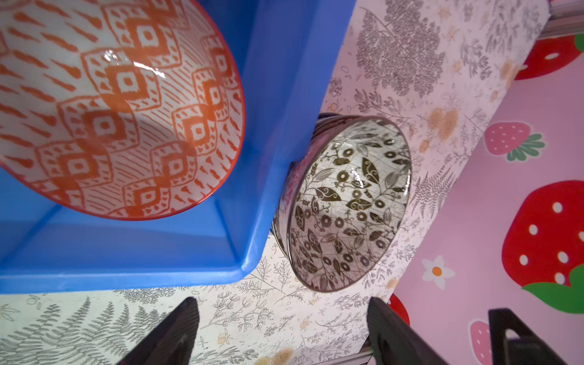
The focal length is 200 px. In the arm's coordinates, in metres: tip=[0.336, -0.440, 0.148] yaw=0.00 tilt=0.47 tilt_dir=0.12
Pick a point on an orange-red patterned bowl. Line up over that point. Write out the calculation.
Orange-red patterned bowl: at (119, 110)
Going straight down, the gripper lands at: (253, 256)
Error right in the image ≈ -0.061 m
Error up in the image ≈ 0.076 m
Image right, in the arm's axes = (cos(yaw), sin(yaw)) = (cos(0.00), sin(0.00)) = (1.000, 0.000)
Image up, in the arm's axes = (-sin(yaw), cos(yaw)) = (0.000, 1.000)
Move = error right × image right + error up × image up = -0.061 × (1.000, 0.000) + 0.076 × (0.000, 1.000) = (-0.061, 0.076) m
Target = tip + move = (0.336, -0.440) + (-0.061, 0.076) = (0.275, -0.364) m
Distance to move = √((-0.061)² + 0.076²) = 0.097 m
Lined up already (within 0.02 m)? 0.097 ≥ 0.02, so no
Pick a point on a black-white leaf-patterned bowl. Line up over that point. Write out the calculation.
Black-white leaf-patterned bowl: at (348, 205)
Going straight down, the gripper lands at: (253, 256)
Error right in the image ≈ 0.104 m
Error up in the image ≈ -0.004 m
Image right, in the arm's axes = (cos(yaw), sin(yaw)) = (cos(0.00), sin(0.00)) = (1.000, 0.000)
Image up, in the arm's axes = (-sin(yaw), cos(yaw)) = (0.000, 1.000)
Move = error right × image right + error up × image up = 0.104 × (1.000, 0.000) + (-0.004) × (0.000, 1.000) = (0.104, -0.004) m
Target = tip + move = (0.336, -0.440) + (0.104, -0.004) = (0.440, -0.444) m
Distance to move = √(0.104² + (-0.004)²) = 0.104 m
Lined up already (within 0.02 m)? 0.104 ≥ 0.02, so no
